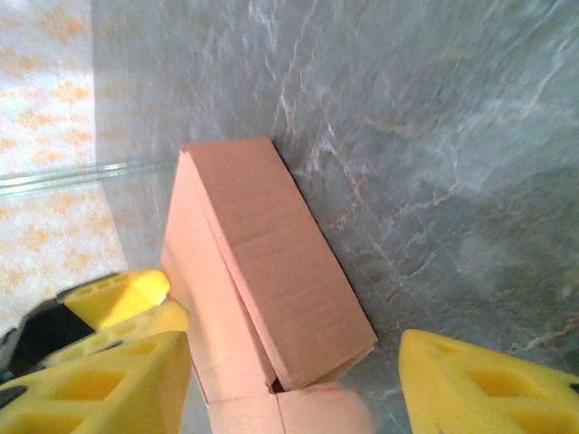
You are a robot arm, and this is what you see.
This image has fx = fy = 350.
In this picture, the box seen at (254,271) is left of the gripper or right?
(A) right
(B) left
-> B
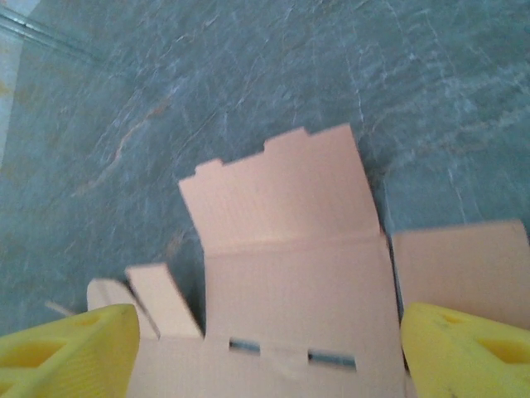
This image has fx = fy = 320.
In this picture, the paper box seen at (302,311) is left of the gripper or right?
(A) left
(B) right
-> B
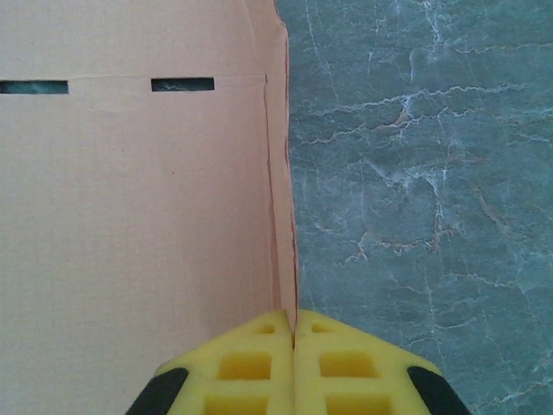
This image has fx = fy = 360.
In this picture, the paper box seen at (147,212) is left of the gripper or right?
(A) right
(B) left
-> B
